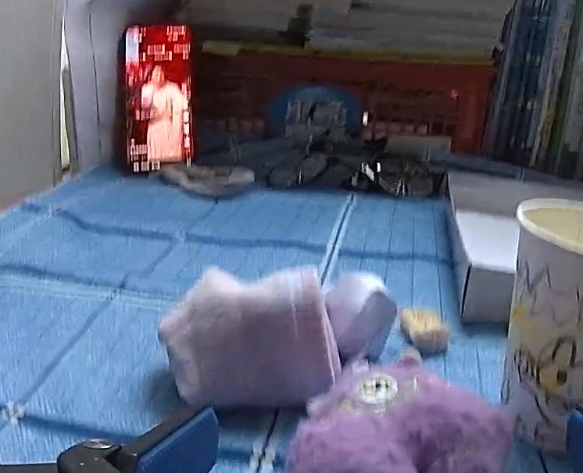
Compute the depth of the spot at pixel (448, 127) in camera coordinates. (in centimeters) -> 61.5 cm
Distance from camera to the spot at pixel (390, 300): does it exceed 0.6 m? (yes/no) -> no
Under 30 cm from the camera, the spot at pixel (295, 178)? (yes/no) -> no
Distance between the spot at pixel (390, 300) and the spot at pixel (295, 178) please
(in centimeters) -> 30.4 cm
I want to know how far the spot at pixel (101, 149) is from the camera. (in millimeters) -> 573 mm
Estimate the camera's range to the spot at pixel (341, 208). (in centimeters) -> 47.8 cm
